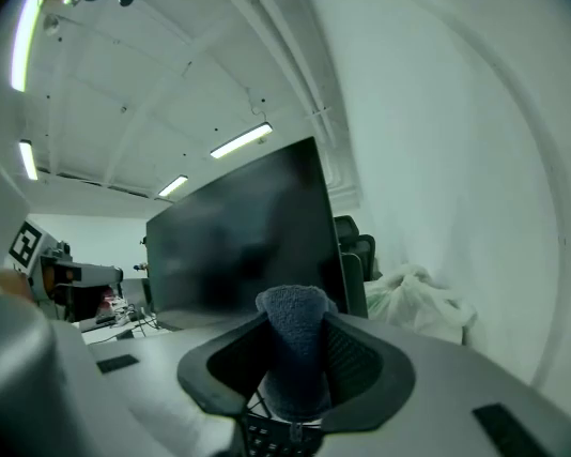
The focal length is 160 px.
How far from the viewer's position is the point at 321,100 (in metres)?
1.794

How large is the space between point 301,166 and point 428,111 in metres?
0.325

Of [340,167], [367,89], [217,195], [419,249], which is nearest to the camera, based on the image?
[217,195]

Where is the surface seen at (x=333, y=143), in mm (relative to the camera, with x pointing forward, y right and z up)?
(2844, 901, 1650)

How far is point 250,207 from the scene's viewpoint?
266mm

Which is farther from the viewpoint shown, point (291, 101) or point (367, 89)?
point (291, 101)

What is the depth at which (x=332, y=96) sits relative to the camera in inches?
81.74

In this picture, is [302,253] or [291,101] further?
[291,101]

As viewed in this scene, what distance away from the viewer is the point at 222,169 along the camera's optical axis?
4087 millimetres

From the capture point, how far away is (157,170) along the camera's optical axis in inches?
135.47

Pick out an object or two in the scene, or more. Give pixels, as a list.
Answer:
- dark blue terry cloth (295, 330)

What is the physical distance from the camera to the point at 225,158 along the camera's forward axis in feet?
12.053

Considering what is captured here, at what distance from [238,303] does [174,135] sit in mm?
3633

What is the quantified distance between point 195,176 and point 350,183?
13.146 ft

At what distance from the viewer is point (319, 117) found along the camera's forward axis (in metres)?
2.210

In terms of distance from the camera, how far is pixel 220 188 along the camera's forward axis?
300mm

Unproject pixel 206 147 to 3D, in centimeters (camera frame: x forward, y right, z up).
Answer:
(317.0, -173.0, 176.4)

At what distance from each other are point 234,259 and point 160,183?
5330 millimetres
